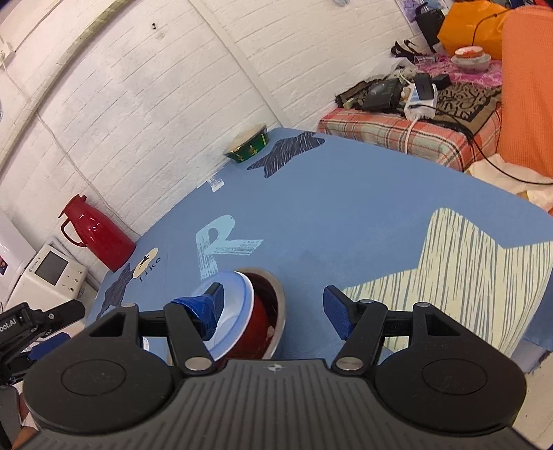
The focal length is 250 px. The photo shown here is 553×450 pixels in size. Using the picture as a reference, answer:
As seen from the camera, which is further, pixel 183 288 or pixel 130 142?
pixel 130 142

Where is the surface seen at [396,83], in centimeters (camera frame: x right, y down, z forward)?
(36.9, -43.6, 64.3)

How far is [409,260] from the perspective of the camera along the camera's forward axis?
21.4cm

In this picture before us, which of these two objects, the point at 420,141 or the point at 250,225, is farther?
the point at 420,141

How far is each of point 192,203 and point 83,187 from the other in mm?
451

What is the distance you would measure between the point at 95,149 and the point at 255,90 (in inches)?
23.72

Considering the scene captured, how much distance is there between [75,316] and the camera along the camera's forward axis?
0.147 meters

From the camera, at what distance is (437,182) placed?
0.255 meters

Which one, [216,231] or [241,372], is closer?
[241,372]

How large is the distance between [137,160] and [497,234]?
938 millimetres

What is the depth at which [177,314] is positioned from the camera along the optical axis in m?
0.083

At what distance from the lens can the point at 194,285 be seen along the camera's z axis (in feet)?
1.288

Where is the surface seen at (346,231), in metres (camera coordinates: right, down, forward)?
(0.081, 0.006, 0.292)

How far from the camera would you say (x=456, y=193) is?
228mm

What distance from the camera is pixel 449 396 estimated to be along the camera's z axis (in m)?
0.038

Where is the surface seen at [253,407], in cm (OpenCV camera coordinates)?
(-0.5, 3.7, 4.3)

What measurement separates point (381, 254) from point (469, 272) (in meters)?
0.092

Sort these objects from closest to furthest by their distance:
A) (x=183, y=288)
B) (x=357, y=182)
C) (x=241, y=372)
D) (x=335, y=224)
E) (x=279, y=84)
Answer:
(x=241, y=372) → (x=335, y=224) → (x=357, y=182) → (x=183, y=288) → (x=279, y=84)

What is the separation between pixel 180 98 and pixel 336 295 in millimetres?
852

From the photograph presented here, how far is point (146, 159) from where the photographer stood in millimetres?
787

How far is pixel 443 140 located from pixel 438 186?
267 mm

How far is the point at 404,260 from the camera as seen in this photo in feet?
0.711

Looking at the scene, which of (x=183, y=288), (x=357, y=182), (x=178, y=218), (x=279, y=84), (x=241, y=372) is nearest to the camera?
(x=241, y=372)
